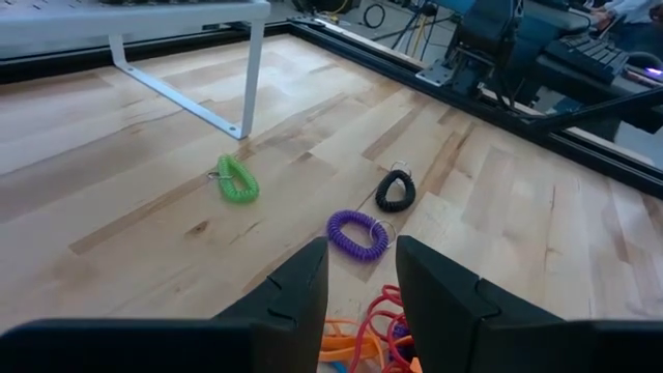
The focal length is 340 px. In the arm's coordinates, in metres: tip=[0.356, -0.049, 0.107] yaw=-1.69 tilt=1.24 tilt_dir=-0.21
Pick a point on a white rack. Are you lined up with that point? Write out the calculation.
White rack: at (37, 21)
Going straight down, the gripper lands: below the picture
Offset right in the picture ~ -0.159 m
Offset up in the picture ~ 0.104 m
Picture right, in the arm's axes = (cos(yaw), sin(yaw)) = (cos(-1.69), sin(-1.69)) = (-0.119, -0.993)
Picture up, in the arm's axes = (-sin(yaw), cos(yaw)) = (0.993, -0.119)
Move = offset right * picture right + offset up * picture up = -0.159 * (-0.119, -0.993) + 0.104 * (0.993, -0.119) = (0.122, 0.146) m
Target = tip + move = (0.356, -0.049) + (0.122, 0.146) = (0.478, 0.097) m
Length of the move = sqrt(0.122**2 + 0.146**2) = 0.190 m
Lined up (within 0.02 m)? 0.190 >= 0.02, so no
